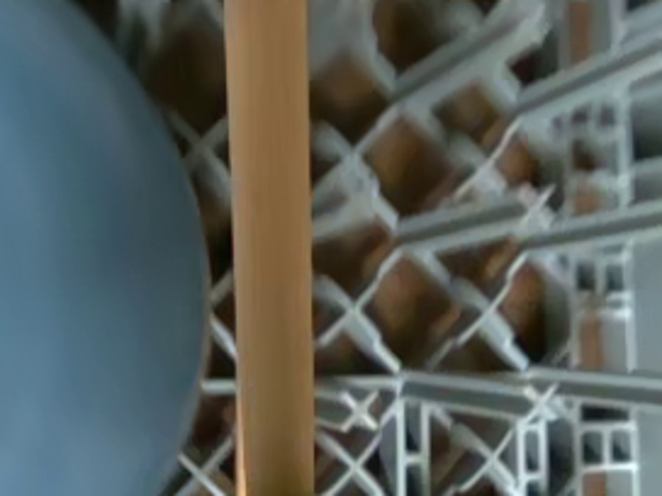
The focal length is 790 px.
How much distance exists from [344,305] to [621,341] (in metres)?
0.122

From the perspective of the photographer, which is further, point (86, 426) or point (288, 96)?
point (86, 426)

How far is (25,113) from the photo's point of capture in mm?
158

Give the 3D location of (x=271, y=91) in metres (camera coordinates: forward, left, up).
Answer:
(0.086, 0.007, 0.017)

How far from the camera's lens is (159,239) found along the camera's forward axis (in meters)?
0.175

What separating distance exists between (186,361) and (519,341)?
0.164 metres

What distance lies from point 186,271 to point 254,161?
10.1cm

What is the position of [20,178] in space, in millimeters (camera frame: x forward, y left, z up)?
(157, 63, 14)

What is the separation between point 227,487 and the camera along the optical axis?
0.251 m

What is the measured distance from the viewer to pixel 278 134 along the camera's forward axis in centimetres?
8.6

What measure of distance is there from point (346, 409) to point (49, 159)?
0.147m

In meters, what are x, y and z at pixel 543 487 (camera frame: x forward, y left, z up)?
(0.298, -0.080, -0.090)

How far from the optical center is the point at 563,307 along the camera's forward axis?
311 millimetres

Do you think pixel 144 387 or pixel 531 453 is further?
pixel 531 453

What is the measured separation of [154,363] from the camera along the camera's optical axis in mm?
175

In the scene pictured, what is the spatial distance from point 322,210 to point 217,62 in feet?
0.204

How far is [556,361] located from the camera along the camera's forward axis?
12.17 inches

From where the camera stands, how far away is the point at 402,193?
0.968 feet

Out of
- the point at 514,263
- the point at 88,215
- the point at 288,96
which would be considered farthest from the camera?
the point at 514,263

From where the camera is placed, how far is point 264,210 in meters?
0.086

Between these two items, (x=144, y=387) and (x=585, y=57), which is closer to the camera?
(x=144, y=387)

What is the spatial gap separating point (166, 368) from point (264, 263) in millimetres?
100

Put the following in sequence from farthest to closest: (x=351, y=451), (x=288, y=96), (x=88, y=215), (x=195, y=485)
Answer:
(x=351, y=451), (x=195, y=485), (x=88, y=215), (x=288, y=96)
